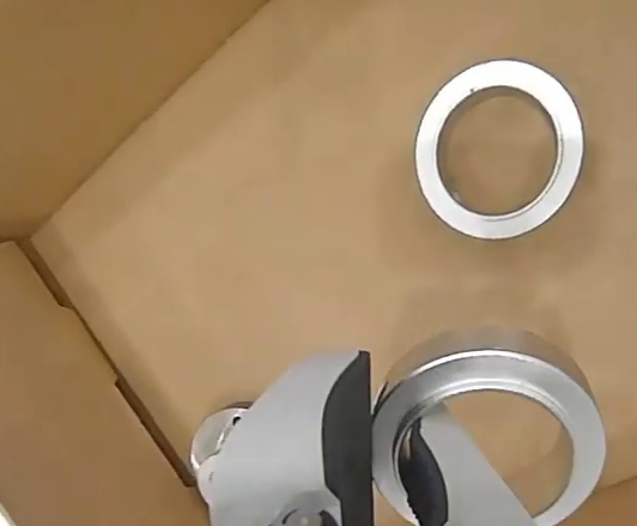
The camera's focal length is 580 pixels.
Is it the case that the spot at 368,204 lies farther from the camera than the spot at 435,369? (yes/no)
yes
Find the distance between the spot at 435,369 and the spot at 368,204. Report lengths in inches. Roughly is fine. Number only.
4
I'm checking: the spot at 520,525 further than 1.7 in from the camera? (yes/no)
yes
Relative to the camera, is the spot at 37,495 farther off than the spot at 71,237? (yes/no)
no
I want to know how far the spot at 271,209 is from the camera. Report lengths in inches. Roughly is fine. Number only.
9
